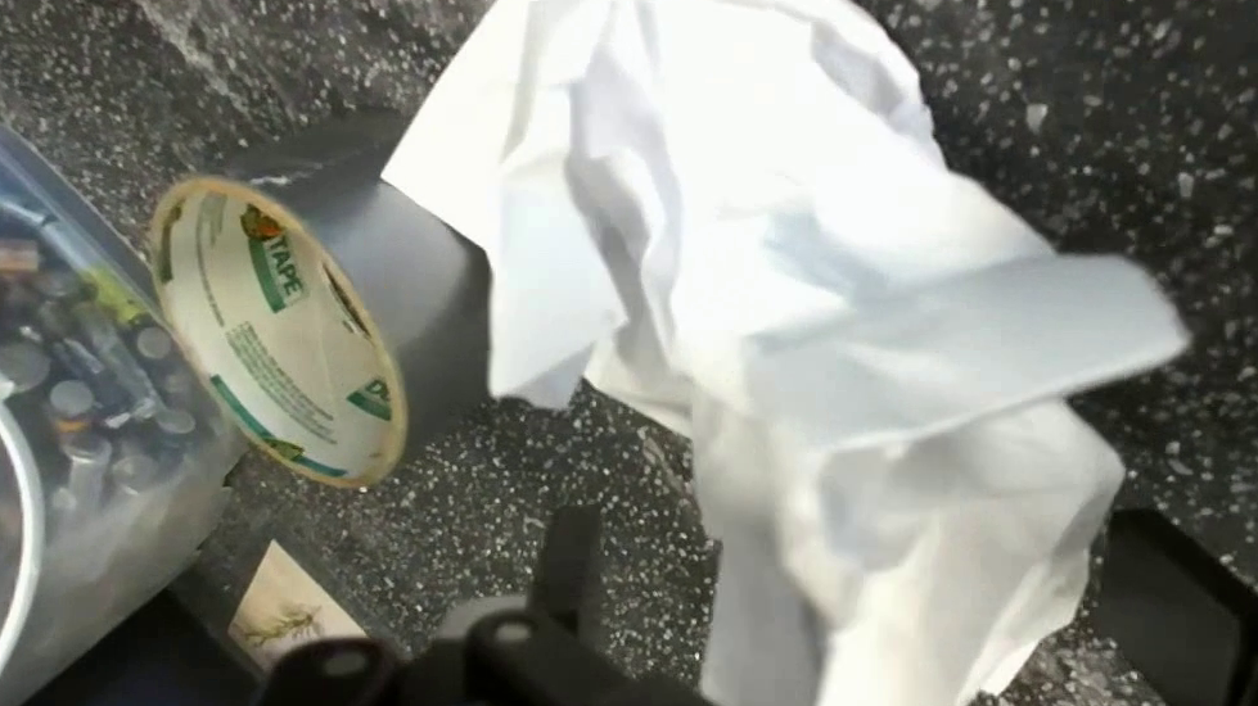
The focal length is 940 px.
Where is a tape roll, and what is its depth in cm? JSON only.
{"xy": [280, 335], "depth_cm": 27.8}
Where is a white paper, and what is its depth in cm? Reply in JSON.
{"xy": [668, 143], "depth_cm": 15.7}
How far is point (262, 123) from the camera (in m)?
0.262
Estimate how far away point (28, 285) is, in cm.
31.3
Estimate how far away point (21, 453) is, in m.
0.279
